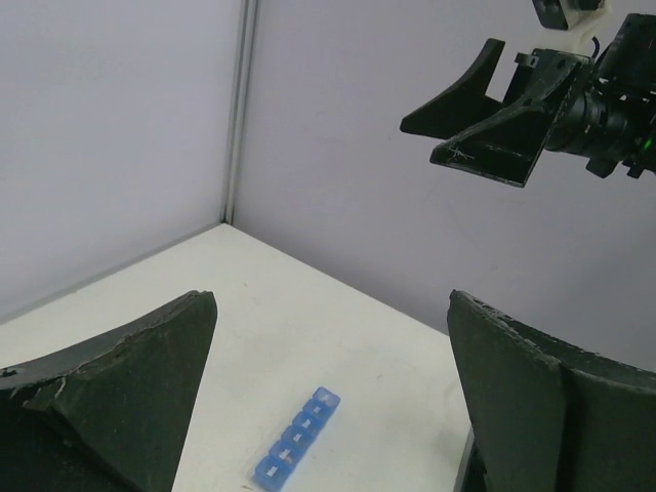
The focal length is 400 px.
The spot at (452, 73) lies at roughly 70.3 cm from the camera.
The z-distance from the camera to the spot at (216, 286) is 81.4 cm.
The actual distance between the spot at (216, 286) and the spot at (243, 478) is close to 39.2 cm.
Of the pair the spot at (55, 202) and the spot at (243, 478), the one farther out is the spot at (55, 202).
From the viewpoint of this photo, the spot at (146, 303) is 72.3 cm away.
